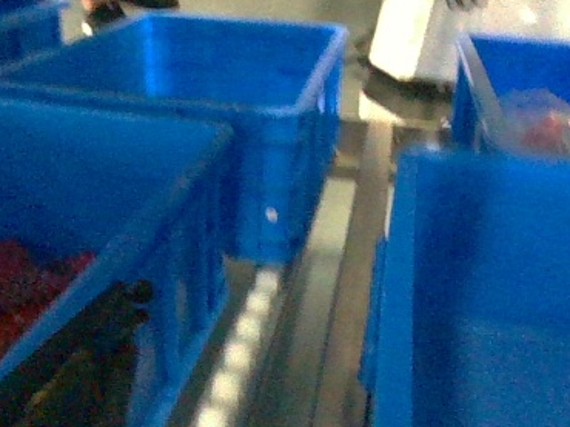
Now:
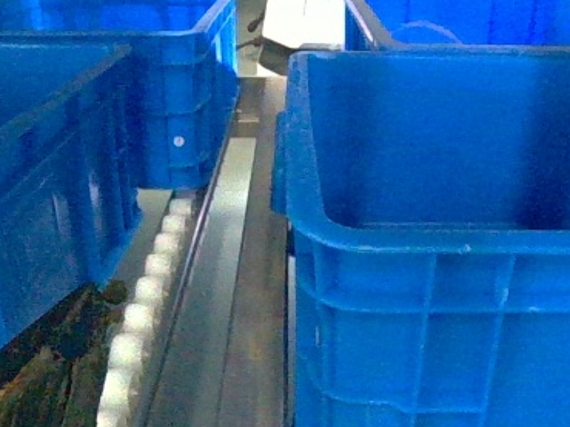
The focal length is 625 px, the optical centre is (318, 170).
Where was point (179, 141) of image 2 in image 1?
[272, 213]
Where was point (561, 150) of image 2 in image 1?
out of view
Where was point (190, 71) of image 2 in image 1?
[289, 148]
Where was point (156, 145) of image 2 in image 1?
[248, 216]
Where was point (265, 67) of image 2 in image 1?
[370, 97]
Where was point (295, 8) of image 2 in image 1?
[406, 37]
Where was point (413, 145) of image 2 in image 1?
[521, 260]
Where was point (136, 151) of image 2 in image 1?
[228, 222]
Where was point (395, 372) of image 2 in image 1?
out of view
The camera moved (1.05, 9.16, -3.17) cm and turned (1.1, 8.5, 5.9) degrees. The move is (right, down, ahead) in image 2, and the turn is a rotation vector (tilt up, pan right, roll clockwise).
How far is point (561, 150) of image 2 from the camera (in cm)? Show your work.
Match in image 1: out of view, so can't triangulate
Depth ~ 55.9 cm
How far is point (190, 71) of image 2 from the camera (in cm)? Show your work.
Match in image 1: (289, 148)
Lens distortion: small
Corrected for the turn = (289, 148) rotated by (-1.1, -8.5, -5.9) degrees = (193, 168)
Shift in y = 168 - 71 = 97 px
Pixels from centre = 168 - 170 = -2 px
Depth = (focal length * move down - pixels from centre * move ahead) / shift = (625 * 9.16 - (-2) * (-3.17)) / 97 = (5725 - 6.34) / 97 = 5718.66 / 97 = 59.0 cm
